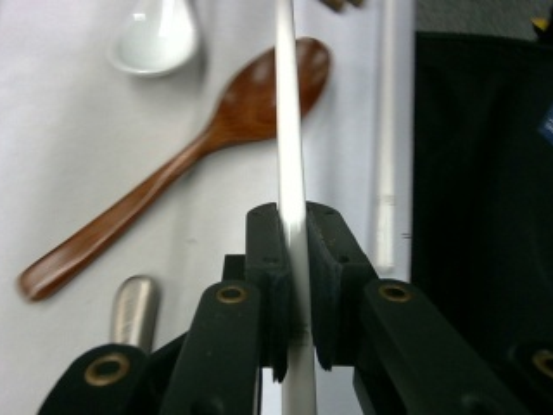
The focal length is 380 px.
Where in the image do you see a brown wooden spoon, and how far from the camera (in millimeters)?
(178, 163), 174 millimeters

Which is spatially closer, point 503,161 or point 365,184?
point 365,184

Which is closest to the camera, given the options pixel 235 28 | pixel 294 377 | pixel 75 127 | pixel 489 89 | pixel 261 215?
pixel 294 377

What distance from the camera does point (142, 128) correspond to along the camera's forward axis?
0.626 ft

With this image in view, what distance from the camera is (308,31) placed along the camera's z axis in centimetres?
21.2

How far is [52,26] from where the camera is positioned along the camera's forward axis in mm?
207

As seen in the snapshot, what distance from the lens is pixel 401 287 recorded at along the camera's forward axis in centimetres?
7.2

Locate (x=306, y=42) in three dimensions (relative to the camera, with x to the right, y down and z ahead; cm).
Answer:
(1.5, -8.1, 18.6)

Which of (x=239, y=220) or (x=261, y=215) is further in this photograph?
(x=239, y=220)

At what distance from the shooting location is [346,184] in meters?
0.186

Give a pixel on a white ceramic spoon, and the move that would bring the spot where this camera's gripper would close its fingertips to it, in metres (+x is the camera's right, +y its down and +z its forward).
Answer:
(152, 40), offset (-0.068, -0.094, 0.076)

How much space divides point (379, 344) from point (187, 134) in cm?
15.5

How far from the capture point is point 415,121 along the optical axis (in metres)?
0.254

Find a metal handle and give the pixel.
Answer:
(132,306)

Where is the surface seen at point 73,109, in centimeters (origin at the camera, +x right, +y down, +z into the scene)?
(-10.7, -5.2, 19.2)

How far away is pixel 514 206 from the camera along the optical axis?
21.6cm

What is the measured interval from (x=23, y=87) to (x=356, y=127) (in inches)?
7.08

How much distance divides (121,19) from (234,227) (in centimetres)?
13.9

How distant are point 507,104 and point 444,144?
0.168 ft

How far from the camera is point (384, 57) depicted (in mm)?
208
